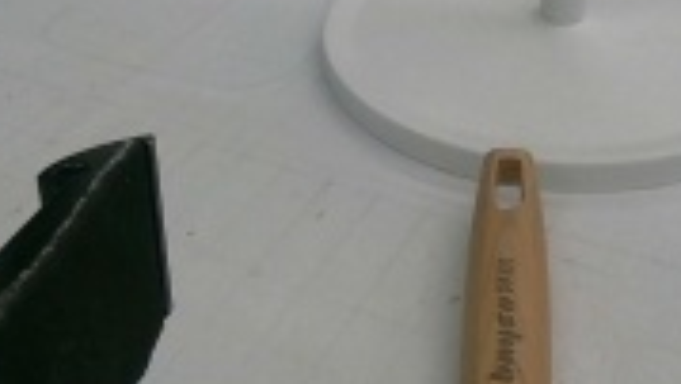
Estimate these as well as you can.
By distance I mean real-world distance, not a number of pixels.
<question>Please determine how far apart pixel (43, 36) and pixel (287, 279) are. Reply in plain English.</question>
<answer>The distance separating pixel (43, 36) and pixel (287, 279) is roughly 0.216 m.</answer>
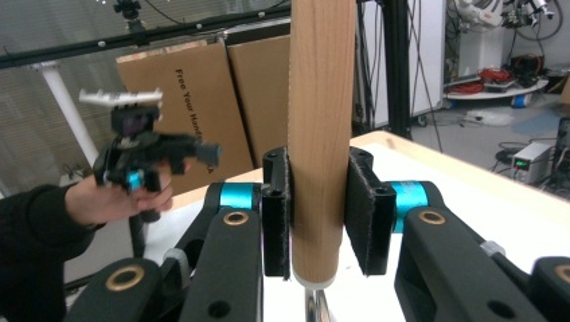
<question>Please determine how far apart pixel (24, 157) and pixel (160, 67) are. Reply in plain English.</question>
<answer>The distance separating pixel (24, 157) and pixel (160, 67) is roughly 1.427 m.</answer>
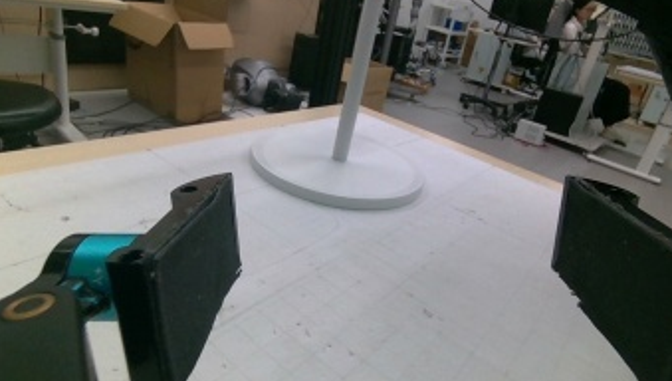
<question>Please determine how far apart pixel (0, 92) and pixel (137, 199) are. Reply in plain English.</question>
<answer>The distance separating pixel (0, 92) and pixel (137, 199) is roughly 1.001 m.</answer>
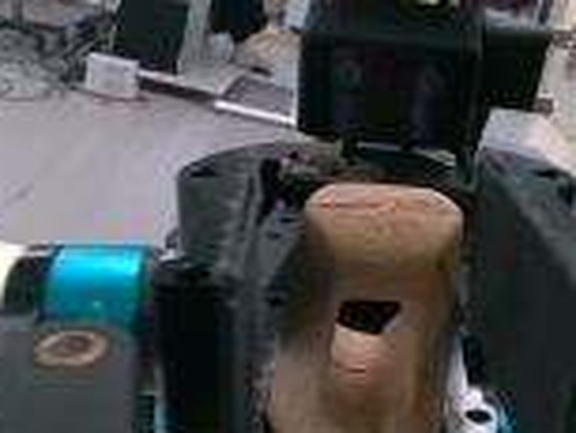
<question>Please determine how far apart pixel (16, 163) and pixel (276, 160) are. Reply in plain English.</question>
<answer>The distance separating pixel (16, 163) and pixel (276, 160) is roughly 2.405 m.</answer>
